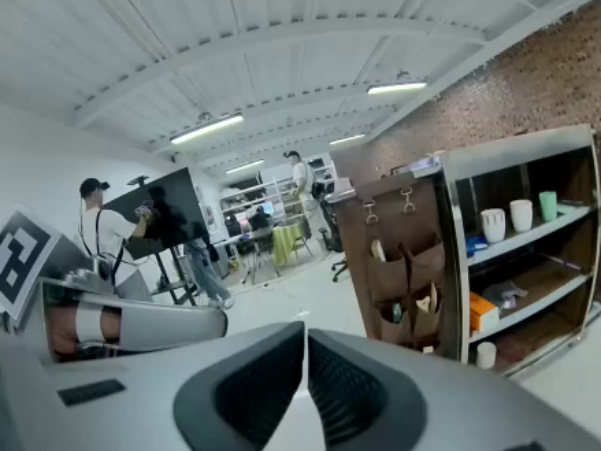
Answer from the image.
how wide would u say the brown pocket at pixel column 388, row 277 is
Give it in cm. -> 11 cm
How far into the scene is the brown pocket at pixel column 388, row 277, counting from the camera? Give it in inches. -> Roughly 20 in.
